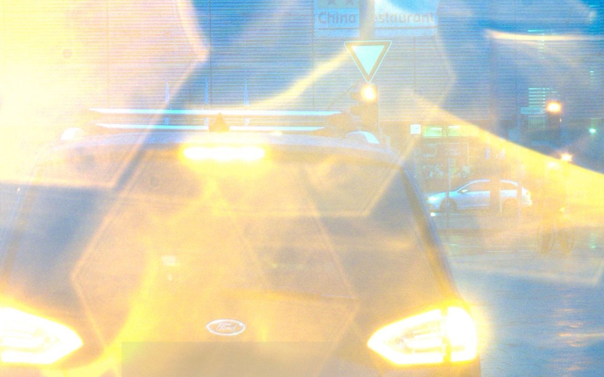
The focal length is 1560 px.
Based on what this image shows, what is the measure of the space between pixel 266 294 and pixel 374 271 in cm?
34

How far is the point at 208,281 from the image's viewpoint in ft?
15.6

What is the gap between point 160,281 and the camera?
4.73 m

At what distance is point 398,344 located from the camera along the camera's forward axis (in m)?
4.78

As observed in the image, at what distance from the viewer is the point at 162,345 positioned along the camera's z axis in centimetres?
471

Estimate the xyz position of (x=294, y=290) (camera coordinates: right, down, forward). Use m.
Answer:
(-0.02, 0.31, 4.73)

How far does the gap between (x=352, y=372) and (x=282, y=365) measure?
22 centimetres

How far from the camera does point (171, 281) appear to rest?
15.5ft

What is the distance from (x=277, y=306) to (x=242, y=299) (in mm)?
124

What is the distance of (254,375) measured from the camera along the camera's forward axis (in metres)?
4.74

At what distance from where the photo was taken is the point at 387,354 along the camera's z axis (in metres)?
4.76

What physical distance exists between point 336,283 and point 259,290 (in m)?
0.24

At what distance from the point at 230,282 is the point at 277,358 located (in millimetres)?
272

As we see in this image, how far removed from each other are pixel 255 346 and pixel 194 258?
12.8 inches

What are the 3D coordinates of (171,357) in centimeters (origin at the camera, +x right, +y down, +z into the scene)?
(-39, 51, 471)

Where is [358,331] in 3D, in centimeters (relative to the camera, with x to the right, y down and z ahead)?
(17, 43, 470)

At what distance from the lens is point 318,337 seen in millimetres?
4731

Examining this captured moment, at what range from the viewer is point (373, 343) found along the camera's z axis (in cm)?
475
